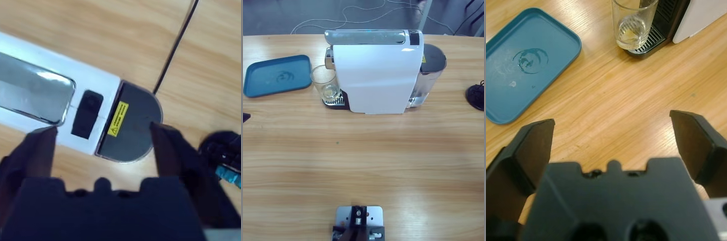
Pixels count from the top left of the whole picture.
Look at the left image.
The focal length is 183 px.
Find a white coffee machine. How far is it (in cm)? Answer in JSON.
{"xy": [2, 84], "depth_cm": 17.6}
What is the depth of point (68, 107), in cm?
17.8
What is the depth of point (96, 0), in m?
0.369
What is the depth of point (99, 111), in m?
0.179
